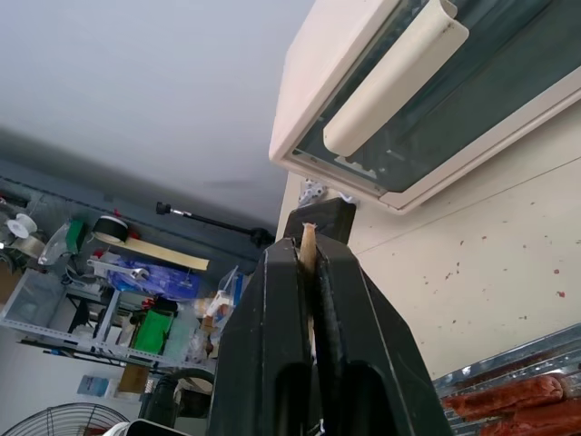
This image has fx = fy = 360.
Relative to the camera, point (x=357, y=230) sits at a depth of 54.3 cm.
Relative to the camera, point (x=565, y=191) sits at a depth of 27.4 cm.
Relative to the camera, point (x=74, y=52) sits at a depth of 83.2 cm.
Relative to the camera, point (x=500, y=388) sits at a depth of 25.1 cm.
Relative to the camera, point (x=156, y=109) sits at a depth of 93.6 cm.
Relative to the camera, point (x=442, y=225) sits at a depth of 38.2 cm.
